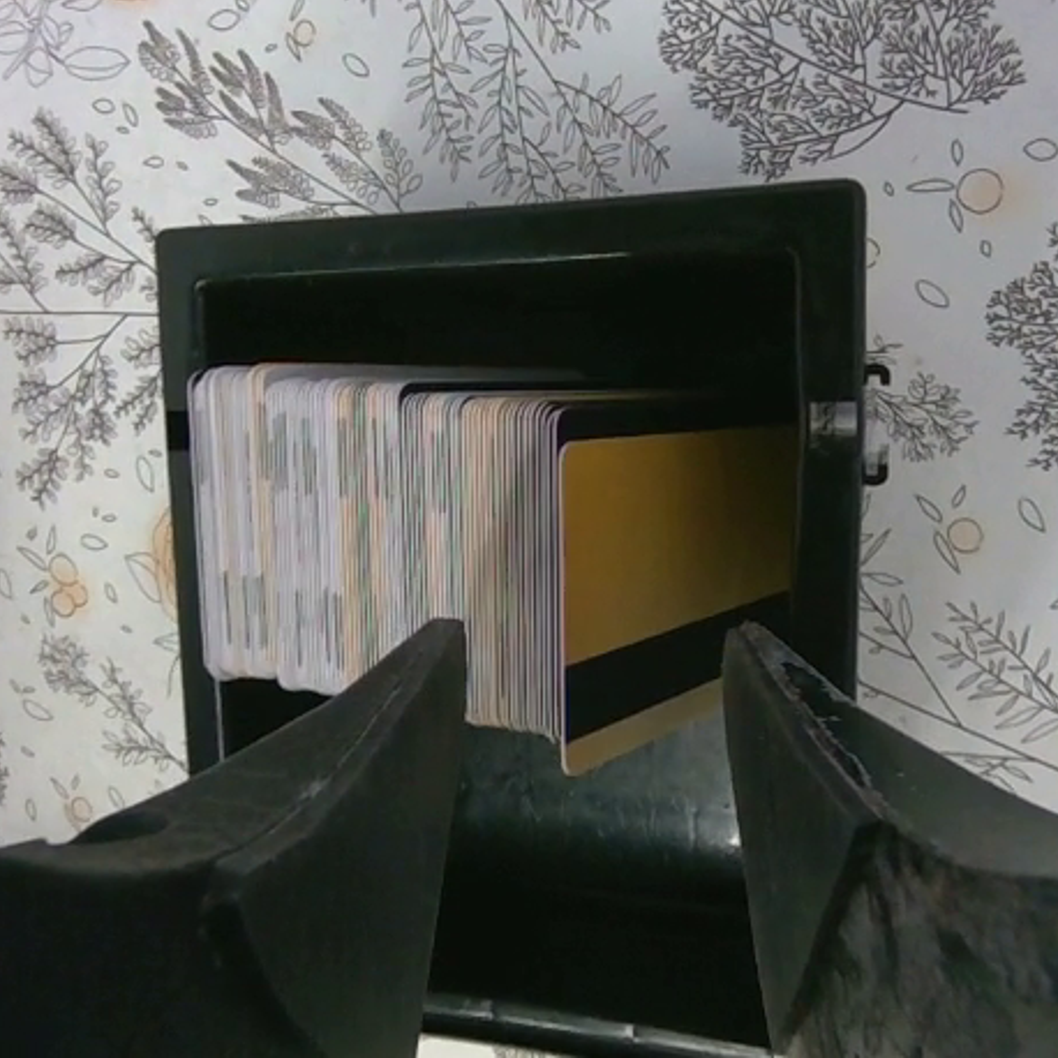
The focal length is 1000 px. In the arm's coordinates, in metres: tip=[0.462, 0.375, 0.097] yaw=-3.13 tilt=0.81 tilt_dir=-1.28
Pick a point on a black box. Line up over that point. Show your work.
Black box: at (544, 296)
Spot straight below the gripper: (620, 617)
Offset right in the image ≈ -0.014 m
Offset up in the image ≈ 0.052 m
Image right, in the arm's axes = (cos(yaw), sin(yaw)) = (cos(-3.13), sin(-3.13)) = (-1.000, -0.012)
Image up, in the arm's axes = (-sin(yaw), cos(yaw)) = (0.012, -1.000)
Move = offset right × image right + offset up × image up = -0.014 × (-1.000, -0.012) + 0.052 × (0.012, -1.000) = (0.015, -0.052) m
Goal = tip + move = (0.462, 0.375) + (0.015, -0.052) = (0.477, 0.323) m
Length of the move = √(0.015² + (-0.052)²) = 0.054 m
Lined up before moving (within 0.02 m)? 0.054 ≥ 0.02, so no
